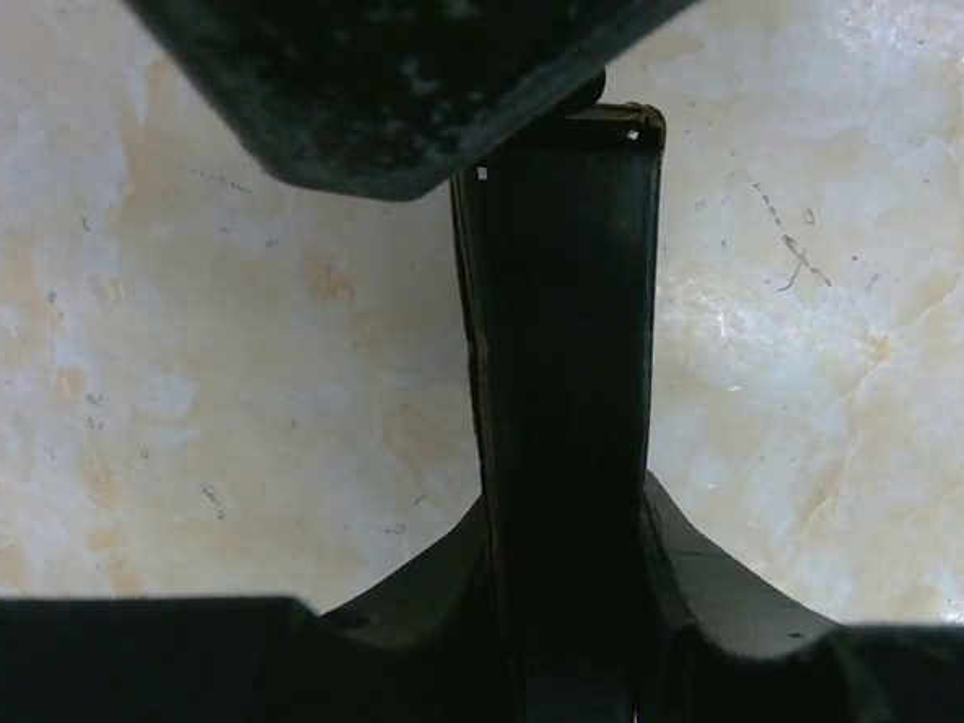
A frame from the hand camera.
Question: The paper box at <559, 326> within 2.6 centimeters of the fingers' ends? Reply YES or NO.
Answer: NO

